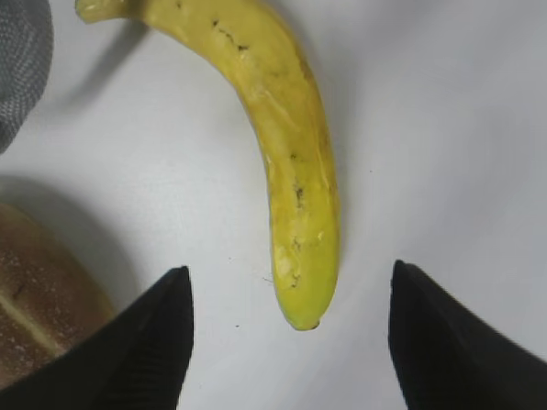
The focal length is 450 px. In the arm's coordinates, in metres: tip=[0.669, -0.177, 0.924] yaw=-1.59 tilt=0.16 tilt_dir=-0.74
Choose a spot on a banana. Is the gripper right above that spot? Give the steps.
Banana: pixel (243, 38)
Spot straight below the gripper: (266, 199)
Gap right in the picture ≈ -0.008 m
Gap up in the picture ≈ 0.070 m
Picture right, in the arm's axes = (cos(yaw), sin(yaw)) = (cos(-1.59), sin(-1.59)) = (-0.019, -1.000)
Picture up, in the arm's axes = (-sin(yaw), cos(yaw)) = (1.000, -0.019)
Move = gap right × picture right + gap up × picture up = -0.008 × (-0.019, -1.000) + 0.070 × (1.000, -0.019) = (0.070, 0.007) m
Target = tip + move = (0.669, -0.177) + (0.070, 0.007) = (0.739, -0.170) m
Distance to move = √(0.070² + 0.007²) = 0.070 m
Lined up (within 0.02 m)? 0.070 ≥ 0.02, so no
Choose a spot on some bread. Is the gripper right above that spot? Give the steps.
Bread: pixel (53, 306)
Spot straight below the gripper: (266, 199)
Gap right in the picture ≈ -0.091 m
Gap up in the picture ≈ -0.038 m
Picture right, in the arm's axes = (cos(yaw), sin(yaw)) = (cos(-1.59), sin(-1.59)) = (-0.019, -1.000)
Picture up, in the arm's axes = (-sin(yaw), cos(yaw)) = (1.000, -0.019)
Move = gap right × picture right + gap up × picture up = -0.091 × (-0.019, -1.000) + (-0.038) × (1.000, -0.019) = (-0.036, 0.092) m
Target = tip + move = (0.669, -0.177) + (-0.036, 0.092) = (0.633, -0.085) m
Distance to move = √((-0.036)² + 0.092²) = 0.099 m
Lined up (within 0.02 m)? 0.099 ≥ 0.02, so no
